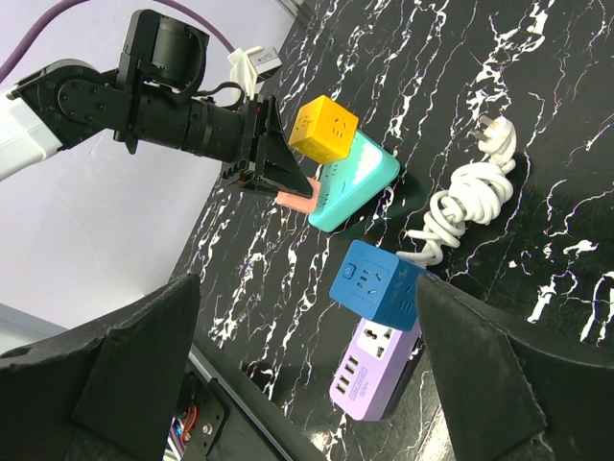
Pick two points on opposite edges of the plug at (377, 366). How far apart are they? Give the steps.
True span ≈ 5.7 cm
Edges: (346, 351), (400, 377)
Span in the image = √((400 - 346)² + (377 - 351)²) = 60 px
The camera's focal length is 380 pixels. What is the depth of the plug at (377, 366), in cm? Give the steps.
Depth = focal length · true span / span in the image = 380 · 5.7 / 60 = 36.1 cm
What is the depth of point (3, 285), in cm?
65.4
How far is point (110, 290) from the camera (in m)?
0.769
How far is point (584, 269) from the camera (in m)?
0.300
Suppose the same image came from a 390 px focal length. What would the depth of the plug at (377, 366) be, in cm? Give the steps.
Depth = focal length · true span / span in the image = 390 · 5.7 / 60 = 37.0 cm
